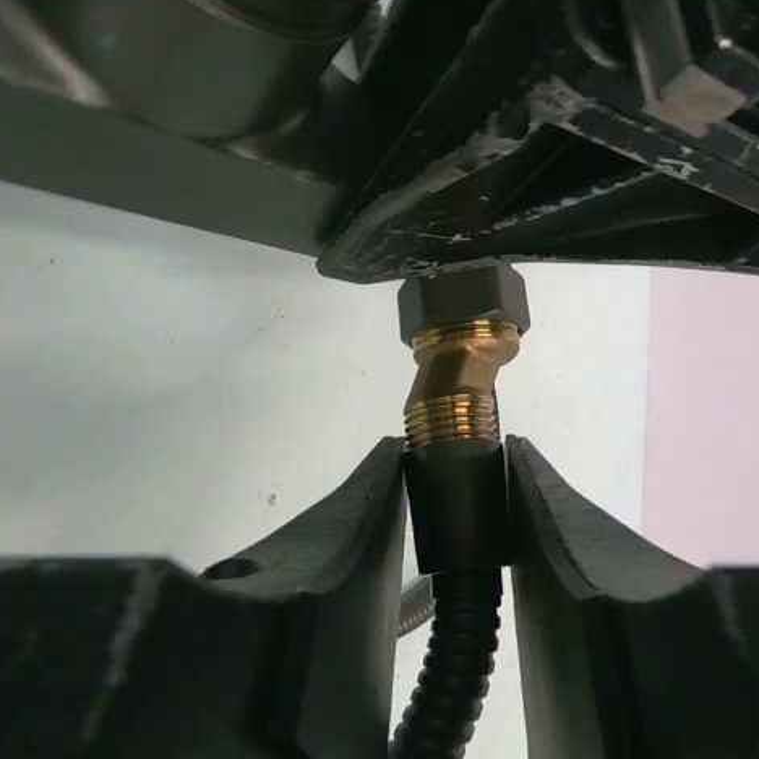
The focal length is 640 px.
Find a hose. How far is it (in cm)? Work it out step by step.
Pixel: (437, 730)
Opposite edges: (426, 659), (488, 675)
Size in pixels = sqrt((488 - 426)^2 + (675 - 659)^2) = 64 px
Physical size ≈ 1.2 cm
Depth = focal length * physical size / size in pixels = 640 * 1.2 / 64 = 12.0 cm
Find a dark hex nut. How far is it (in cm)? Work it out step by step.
Pixel: (487, 292)
Opposite edges: (400, 310), (526, 297)
Size in pixels = sqrt((526 - 400)^2 + (310 - 297)^2) = 127 px
Physical size ≈ 3.0 cm
Depth = focal length * physical size / size in pixels = 640 * 3.0 / 127 = 15.1 cm
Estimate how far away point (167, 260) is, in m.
0.197
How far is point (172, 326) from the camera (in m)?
0.201
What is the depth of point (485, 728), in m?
0.395
